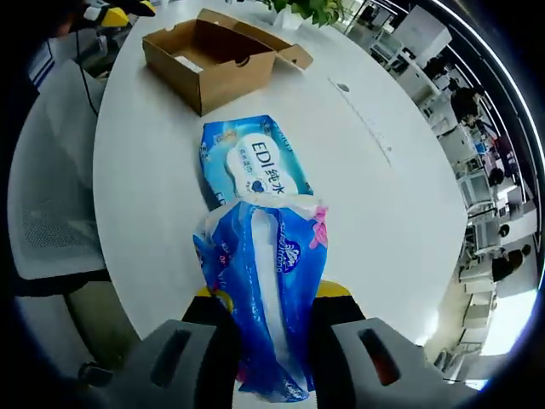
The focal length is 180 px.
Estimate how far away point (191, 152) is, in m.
0.237
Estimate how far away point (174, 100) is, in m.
0.256
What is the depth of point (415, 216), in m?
0.327
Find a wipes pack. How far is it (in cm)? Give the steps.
Pixel: (247, 153)
Endpoints: (201, 164), (294, 154)
Size in the image = sqrt((294 - 201)^2 + (164 - 154)^2) = 94 px
Real size: about 11.8 cm
Depth = focal length * real size / size in the image = 180 * 11.8 / 94 = 22.6 cm
